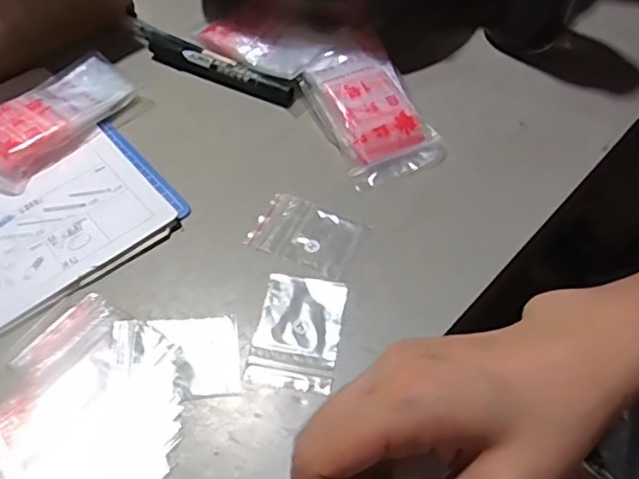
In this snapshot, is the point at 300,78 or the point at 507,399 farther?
the point at 300,78

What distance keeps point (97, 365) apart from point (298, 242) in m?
0.142

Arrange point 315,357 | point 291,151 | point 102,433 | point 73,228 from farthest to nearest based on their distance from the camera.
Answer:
1. point 291,151
2. point 73,228
3. point 315,357
4. point 102,433

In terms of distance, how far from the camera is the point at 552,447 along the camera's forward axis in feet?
0.692

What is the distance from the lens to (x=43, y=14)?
1.539 ft

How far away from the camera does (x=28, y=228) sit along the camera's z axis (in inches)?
14.74

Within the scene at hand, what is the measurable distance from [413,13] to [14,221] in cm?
39.7

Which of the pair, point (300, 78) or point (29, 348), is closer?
point (29, 348)

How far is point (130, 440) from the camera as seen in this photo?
0.292 m

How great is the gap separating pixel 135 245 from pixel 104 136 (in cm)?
11.0

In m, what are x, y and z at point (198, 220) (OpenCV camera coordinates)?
(-0.082, -0.013, 0.386)

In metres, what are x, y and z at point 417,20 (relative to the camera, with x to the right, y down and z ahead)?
(0.093, -0.211, 0.553)

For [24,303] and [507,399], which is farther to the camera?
[24,303]

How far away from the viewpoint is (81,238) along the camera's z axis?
371 mm

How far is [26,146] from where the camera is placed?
395mm

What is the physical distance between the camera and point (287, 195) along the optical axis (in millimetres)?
399

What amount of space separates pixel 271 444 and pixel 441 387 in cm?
12.4

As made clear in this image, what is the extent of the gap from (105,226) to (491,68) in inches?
12.94

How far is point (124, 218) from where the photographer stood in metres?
0.380

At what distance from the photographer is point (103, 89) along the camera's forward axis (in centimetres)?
43.7

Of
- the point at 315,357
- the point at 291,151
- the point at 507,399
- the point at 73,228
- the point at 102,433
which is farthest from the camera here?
the point at 291,151

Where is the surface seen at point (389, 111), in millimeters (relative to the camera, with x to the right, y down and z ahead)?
(51, -95, 427)

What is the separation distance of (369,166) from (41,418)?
25.8 cm
